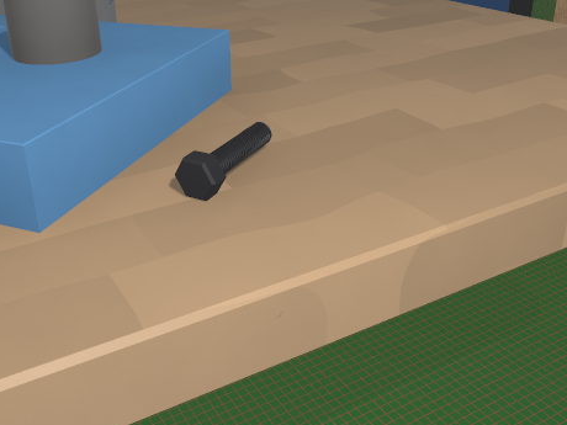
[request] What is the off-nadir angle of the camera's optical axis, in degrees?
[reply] 61°
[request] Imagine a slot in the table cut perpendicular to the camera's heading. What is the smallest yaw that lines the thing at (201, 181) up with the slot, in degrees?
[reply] 63°
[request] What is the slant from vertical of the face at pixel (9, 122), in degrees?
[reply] 90°
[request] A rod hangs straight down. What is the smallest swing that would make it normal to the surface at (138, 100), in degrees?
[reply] 90°
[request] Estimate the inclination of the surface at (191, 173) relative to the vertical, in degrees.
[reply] 0°
